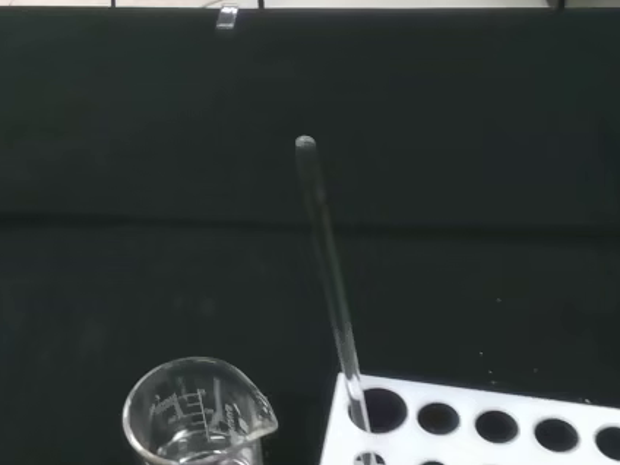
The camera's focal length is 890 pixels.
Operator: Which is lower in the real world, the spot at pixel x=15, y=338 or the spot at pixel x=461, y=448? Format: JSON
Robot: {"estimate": "spot at pixel x=15, y=338"}
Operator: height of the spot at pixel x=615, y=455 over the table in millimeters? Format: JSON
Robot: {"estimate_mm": 78}
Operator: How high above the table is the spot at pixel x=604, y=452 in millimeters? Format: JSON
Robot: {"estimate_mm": 79}
